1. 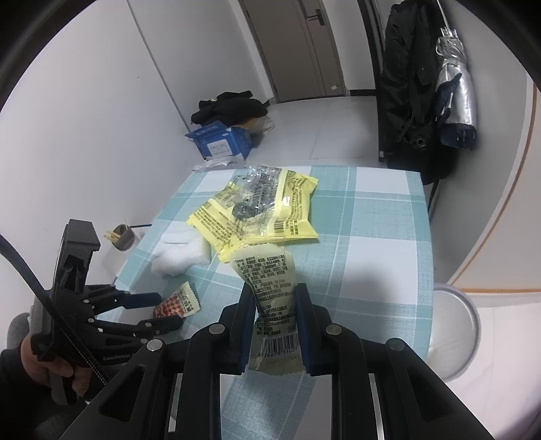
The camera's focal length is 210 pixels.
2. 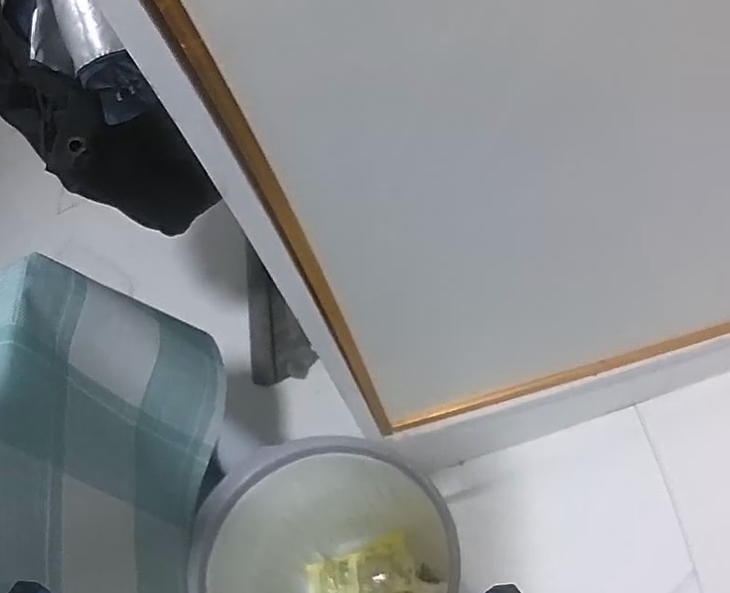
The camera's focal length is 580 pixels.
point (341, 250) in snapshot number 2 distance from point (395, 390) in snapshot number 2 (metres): 0.169
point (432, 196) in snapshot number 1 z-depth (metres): 0.455
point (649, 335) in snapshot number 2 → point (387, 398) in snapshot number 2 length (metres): 0.239
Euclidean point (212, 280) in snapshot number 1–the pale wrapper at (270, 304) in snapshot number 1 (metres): 0.143
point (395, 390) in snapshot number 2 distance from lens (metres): 0.450
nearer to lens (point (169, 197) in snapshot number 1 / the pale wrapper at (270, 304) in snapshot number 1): pale wrapper at (270, 304) in snapshot number 1
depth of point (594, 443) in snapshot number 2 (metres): 0.585
